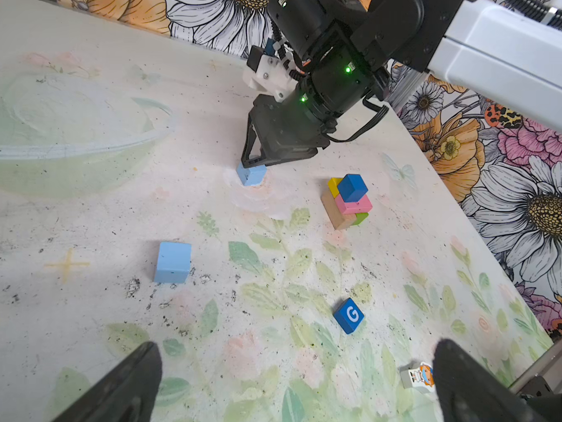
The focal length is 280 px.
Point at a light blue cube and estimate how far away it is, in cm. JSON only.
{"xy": [174, 252], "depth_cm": 28.6}
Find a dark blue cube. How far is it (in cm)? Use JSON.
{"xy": [349, 316], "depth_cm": 35.8}
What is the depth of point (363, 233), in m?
0.487
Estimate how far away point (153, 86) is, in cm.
44.8
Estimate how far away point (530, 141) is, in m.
0.671
